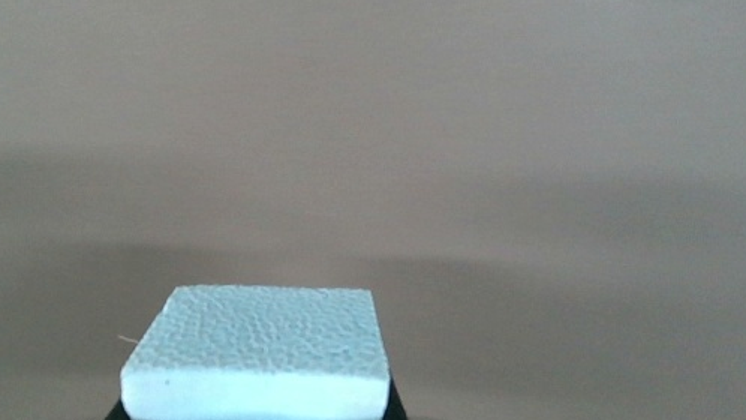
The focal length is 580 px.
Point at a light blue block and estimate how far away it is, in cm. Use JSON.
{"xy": [255, 384], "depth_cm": 12.1}
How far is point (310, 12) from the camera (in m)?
0.272
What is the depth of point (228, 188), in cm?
29.2
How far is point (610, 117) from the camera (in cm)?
28.3
